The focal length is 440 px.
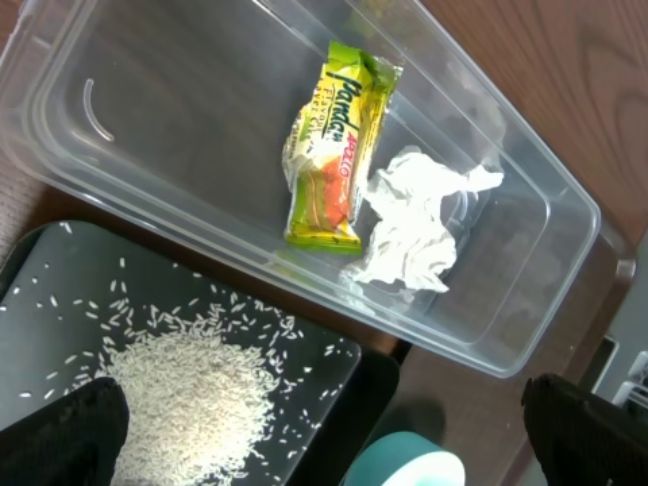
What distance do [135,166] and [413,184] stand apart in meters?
0.173

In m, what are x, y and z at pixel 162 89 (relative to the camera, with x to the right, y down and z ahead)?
(-0.089, -0.084, 0.239)

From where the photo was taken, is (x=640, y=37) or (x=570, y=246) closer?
(x=570, y=246)

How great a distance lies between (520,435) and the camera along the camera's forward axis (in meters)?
0.534

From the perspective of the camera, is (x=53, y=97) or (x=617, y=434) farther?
(x=53, y=97)

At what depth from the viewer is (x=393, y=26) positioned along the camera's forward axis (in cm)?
25.8

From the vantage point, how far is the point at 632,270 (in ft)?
1.742

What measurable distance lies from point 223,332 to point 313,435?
5.31 inches

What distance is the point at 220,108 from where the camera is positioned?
0.257 metres

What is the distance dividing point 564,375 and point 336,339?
1.173ft

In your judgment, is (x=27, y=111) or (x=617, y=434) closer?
(x=617, y=434)

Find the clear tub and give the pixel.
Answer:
(158,123)

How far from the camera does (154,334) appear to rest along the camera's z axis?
0.894 ft

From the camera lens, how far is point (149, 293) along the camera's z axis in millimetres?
264

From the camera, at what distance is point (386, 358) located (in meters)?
0.372

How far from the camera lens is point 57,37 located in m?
0.207

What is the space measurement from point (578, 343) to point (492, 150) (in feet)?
1.196

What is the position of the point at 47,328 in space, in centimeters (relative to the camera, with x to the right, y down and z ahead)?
(-15.3, 4.8, 24.1)
